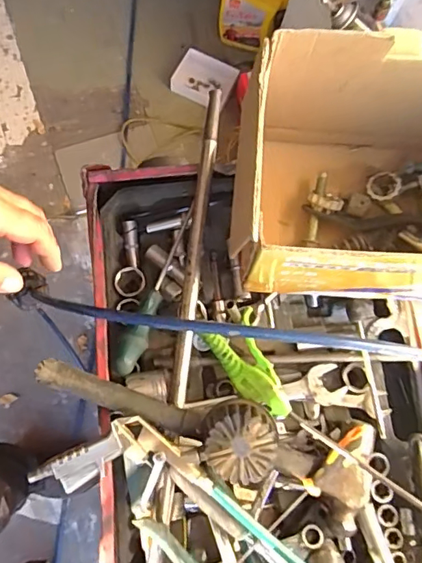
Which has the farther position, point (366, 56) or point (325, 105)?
point (325, 105)

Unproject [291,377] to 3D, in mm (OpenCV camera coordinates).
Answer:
(88, 104, 564)

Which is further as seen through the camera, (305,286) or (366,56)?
(305,286)

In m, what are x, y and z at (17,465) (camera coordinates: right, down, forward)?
(-0.426, 0.397, 1.079)

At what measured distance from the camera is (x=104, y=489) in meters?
0.511

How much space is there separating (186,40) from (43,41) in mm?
466

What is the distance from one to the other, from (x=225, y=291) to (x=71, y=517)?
928 millimetres

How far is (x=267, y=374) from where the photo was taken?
0.532m

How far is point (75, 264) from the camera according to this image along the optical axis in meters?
1.351

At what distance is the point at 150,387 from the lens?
53.4cm

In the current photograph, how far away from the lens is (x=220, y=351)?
551mm

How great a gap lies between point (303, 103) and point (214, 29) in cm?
120.9

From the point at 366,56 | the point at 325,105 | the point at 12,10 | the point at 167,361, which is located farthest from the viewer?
the point at 12,10

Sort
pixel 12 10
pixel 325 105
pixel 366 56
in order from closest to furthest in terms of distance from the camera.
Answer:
pixel 366 56, pixel 325 105, pixel 12 10

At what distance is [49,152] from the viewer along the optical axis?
56.19 inches

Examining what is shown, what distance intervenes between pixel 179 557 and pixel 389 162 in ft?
1.591

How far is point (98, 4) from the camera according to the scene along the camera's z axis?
1537 millimetres

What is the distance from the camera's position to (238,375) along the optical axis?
1.772 feet

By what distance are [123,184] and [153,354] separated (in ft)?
0.681

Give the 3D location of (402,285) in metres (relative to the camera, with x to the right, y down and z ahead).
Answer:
(0.187, 0.002, 0.500)

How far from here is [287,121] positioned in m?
0.543

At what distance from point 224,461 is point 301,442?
0.402 feet
